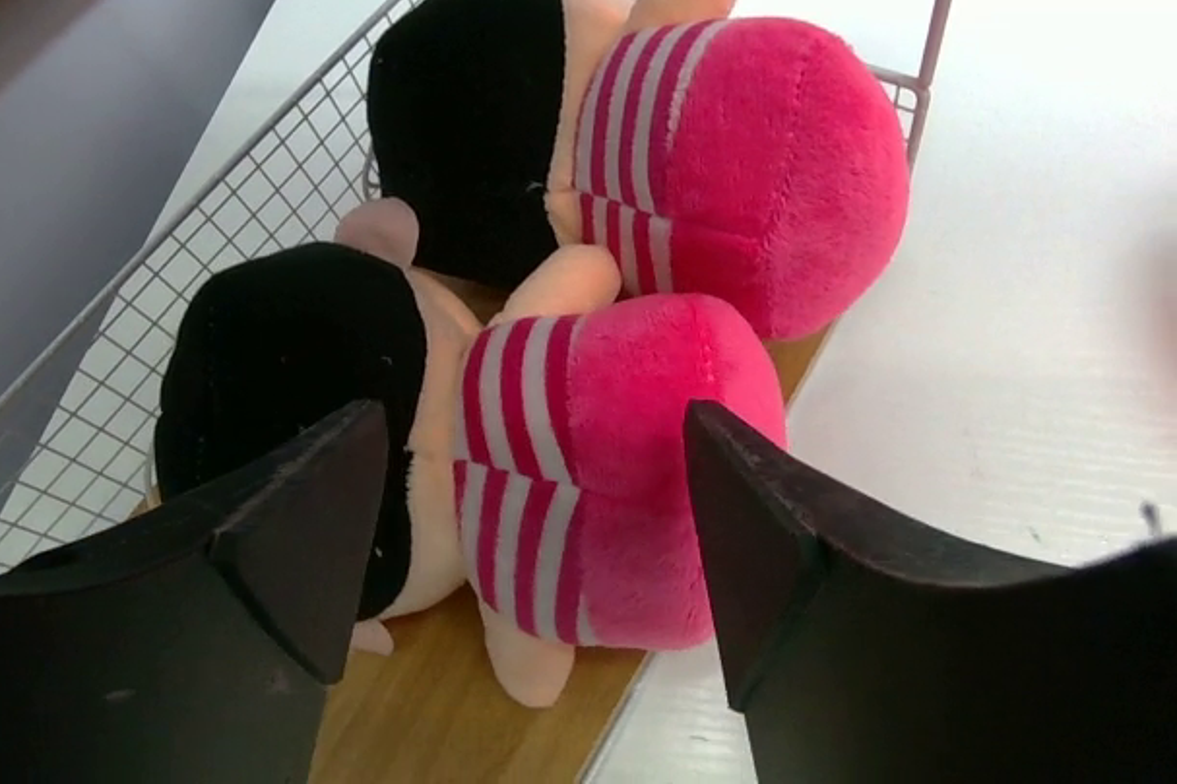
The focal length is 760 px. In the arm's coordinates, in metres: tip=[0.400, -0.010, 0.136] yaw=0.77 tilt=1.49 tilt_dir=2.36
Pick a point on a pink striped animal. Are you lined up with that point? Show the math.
Pink striped animal: at (549, 416)
Spot straight below the gripper: (559, 467)
Error right in the picture: about -0.002 m
Error up in the picture: about 0.010 m
Picture right, in the arm's axes = (cos(yaw), sin(yaw)) = (cos(0.77), sin(0.77)) = (0.718, 0.696)
Picture up, in the arm's axes = (-sin(yaw), cos(yaw)) = (-0.696, 0.718)
Move = error right * picture right + error up * picture up = -0.002 * (0.718, 0.696) + 0.010 * (-0.696, 0.718) = (-0.008, 0.006) m
New position = tip + move = (0.400, -0.010) + (-0.008, 0.006) = (0.392, -0.004) m
Length of the move = sqrt((-0.008)^2 + 0.006^2) = 0.010 m
Lined up (within 0.02 m)? 0.010 < 0.02, so yes
